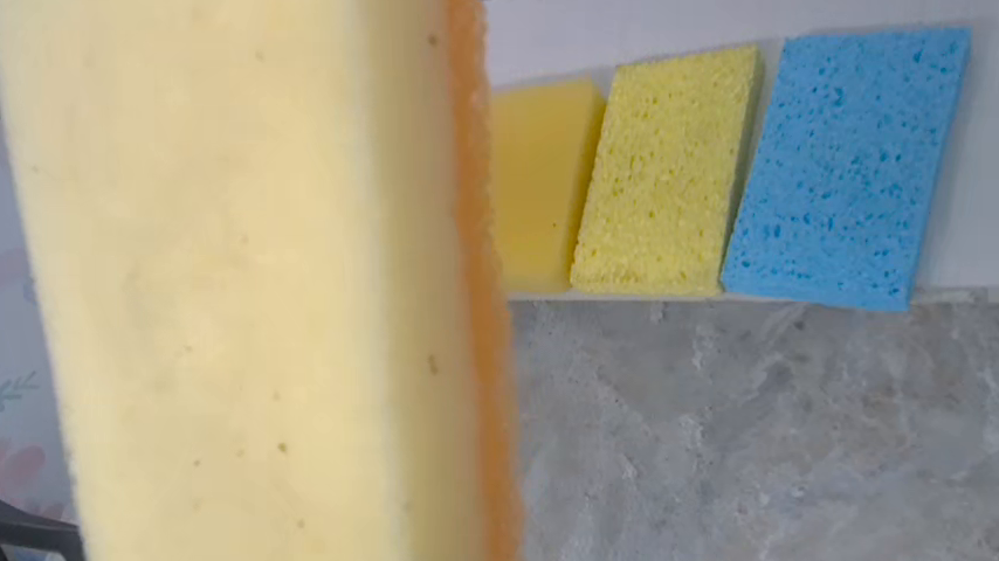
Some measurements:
Give an estimate of the overall length of the yellow sponge at <659, 203>. Roughly is fine. Say it as you would aloud.
Answer: Five inches
Depth reading at the blue sponge at <831, 223>? Roughly is fine. Say it as you would aloud.
Answer: Fourteen inches
How wide must the gripper open to fit around the yellow sponge at <659, 203>? Roughly is fine. Say it as you would aloud.
Answer: Three inches
The blue sponge at <831, 223>, length end to end? Roughly is fine. Say it as you would aloud.
Answer: Five inches
